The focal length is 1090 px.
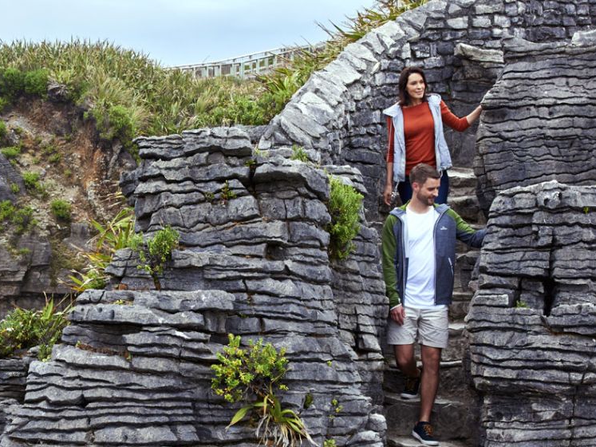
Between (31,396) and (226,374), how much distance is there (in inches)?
52.2

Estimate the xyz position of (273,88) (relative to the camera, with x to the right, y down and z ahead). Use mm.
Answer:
(-275, -1471, 11899)

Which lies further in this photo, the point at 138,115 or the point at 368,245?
the point at 138,115

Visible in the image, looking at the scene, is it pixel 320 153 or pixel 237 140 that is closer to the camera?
pixel 237 140

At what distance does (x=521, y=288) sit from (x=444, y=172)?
1.90m

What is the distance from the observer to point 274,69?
13.4 meters

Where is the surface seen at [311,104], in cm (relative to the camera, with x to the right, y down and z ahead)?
(12, -111, 1025)

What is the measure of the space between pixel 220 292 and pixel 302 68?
17.2ft

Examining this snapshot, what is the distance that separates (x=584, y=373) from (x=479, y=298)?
90cm

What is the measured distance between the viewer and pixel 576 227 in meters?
8.13

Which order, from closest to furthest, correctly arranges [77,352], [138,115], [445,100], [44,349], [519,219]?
1. [77,352]
2. [519,219]
3. [44,349]
4. [445,100]
5. [138,115]

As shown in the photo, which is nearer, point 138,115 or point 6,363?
point 6,363

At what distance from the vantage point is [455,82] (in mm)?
11740

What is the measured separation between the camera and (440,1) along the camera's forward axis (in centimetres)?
1179

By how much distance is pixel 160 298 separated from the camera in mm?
7084

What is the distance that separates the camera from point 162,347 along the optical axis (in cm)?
693

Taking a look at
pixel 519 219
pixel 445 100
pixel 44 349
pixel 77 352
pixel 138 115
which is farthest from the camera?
pixel 138 115

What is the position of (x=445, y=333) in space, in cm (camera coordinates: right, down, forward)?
(108, 81, 827)

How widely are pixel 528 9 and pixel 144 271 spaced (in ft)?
20.4

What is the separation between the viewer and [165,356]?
694 cm

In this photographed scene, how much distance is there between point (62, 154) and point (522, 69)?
13.7m

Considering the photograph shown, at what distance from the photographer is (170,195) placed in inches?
301

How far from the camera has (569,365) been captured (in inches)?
308
